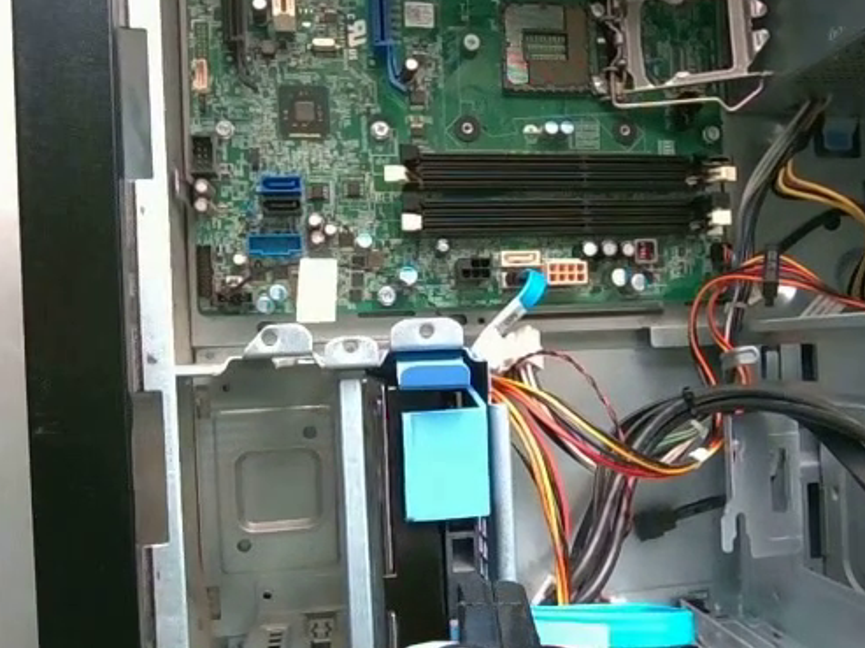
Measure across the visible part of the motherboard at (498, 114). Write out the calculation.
Actual span ≈ 24.1 cm
Opposite edges: (188, 118), (719, 112)
Span in the image = √((719 − 188)² + (118 − 112)²) = 531 px
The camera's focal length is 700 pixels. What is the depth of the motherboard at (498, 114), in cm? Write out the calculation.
Depth = focal length × actual span ÷ span in the image = 700 × 24.1 ÷ 531 = 31.8 cm
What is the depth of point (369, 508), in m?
0.166
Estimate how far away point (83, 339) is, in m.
0.135
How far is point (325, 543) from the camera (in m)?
0.310
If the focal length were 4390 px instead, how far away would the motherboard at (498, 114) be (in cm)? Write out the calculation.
Depth = focal length × actual span ÷ span in the image = 4390 × 24.1 ÷ 531 = 199.2 cm
